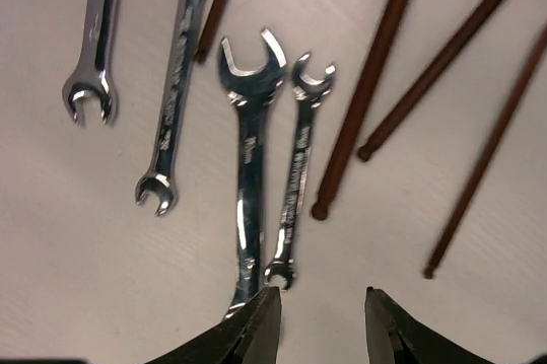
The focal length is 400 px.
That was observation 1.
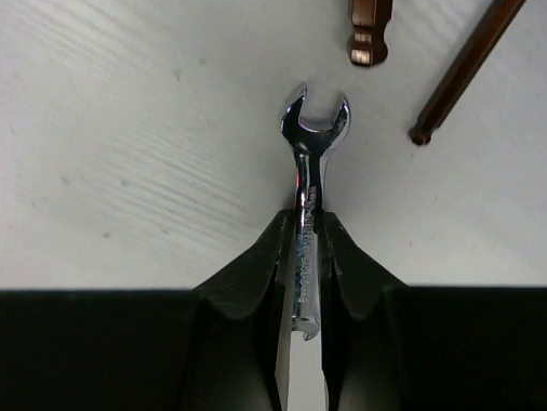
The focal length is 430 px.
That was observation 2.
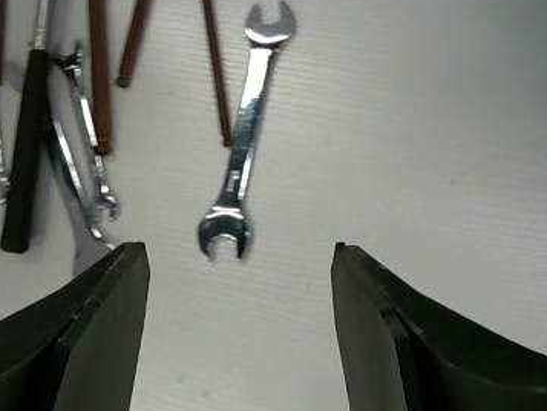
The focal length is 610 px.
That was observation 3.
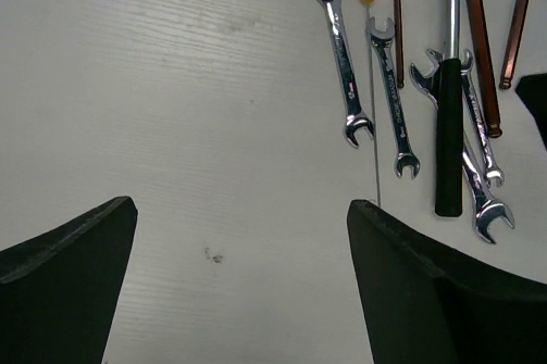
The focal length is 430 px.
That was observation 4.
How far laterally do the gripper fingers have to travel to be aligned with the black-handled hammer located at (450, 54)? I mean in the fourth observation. 0.16 m to the right
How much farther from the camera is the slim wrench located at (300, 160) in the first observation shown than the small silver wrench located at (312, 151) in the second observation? 0.07 m
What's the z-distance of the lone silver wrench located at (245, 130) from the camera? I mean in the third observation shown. 0.36 m
